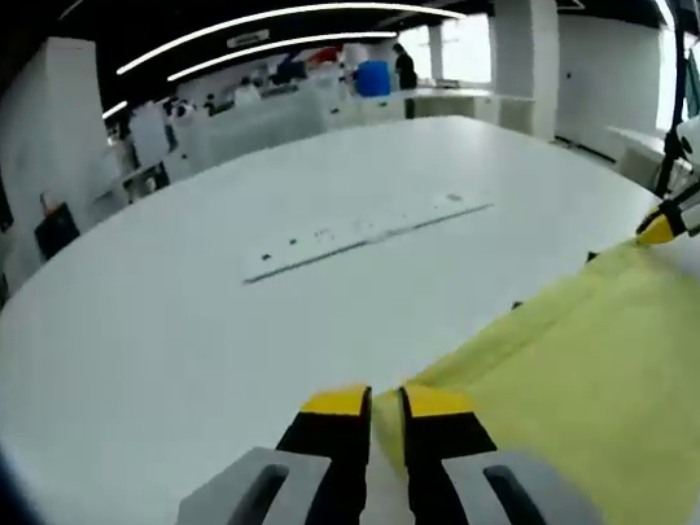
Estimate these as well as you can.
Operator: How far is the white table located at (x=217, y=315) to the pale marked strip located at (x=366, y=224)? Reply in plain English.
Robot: Measured point to point, the white table located at (x=217, y=315) and the pale marked strip located at (x=366, y=224) are 17.8cm apart.
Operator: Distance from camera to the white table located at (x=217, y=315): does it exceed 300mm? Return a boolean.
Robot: false
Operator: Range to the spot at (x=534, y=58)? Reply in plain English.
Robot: The range from the camera to the spot at (x=534, y=58) is 234.4cm.
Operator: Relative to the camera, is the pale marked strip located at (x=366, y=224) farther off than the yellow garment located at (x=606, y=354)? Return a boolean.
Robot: true
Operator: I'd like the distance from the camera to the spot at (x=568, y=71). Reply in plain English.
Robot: The spot at (x=568, y=71) is at a depth of 256.6cm.
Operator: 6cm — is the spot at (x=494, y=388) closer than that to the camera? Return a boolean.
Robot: false
